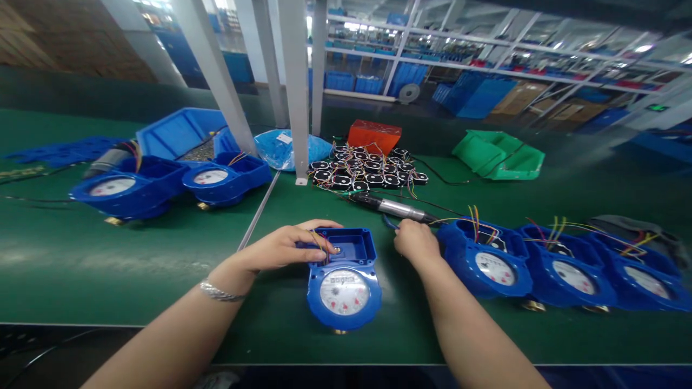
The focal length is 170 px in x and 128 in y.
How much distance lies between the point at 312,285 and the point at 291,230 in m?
0.087

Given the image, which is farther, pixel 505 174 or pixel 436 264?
pixel 505 174

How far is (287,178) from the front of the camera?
46.7 cm

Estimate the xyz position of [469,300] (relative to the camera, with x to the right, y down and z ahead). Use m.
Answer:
(0.169, 0.181, 0.221)

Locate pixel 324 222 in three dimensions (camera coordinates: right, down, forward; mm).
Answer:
(-21, 56, 259)

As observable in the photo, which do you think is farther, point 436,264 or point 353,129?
point 353,129

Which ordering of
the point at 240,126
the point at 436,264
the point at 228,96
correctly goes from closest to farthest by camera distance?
1. the point at 436,264
2. the point at 228,96
3. the point at 240,126

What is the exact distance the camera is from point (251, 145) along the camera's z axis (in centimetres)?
43.0

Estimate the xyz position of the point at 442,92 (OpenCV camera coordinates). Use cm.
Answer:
(245.7, -320.4, 404.3)

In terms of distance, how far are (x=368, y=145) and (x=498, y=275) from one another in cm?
51.6

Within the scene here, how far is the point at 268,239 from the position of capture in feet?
0.688

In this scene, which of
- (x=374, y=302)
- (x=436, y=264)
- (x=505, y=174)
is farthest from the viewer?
(x=505, y=174)

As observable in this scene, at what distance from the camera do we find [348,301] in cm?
19.5

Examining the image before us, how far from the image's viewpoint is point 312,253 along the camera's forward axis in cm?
20.6

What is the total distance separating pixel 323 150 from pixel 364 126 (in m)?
0.182

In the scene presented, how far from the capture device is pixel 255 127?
1.897 feet

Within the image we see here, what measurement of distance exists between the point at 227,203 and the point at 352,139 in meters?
0.449

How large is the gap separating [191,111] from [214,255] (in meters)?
0.537

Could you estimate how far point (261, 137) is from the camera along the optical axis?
1.580 ft

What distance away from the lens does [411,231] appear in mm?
292

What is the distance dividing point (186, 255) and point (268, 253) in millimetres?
202

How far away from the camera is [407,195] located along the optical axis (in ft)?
1.530

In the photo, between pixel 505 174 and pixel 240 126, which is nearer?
pixel 240 126
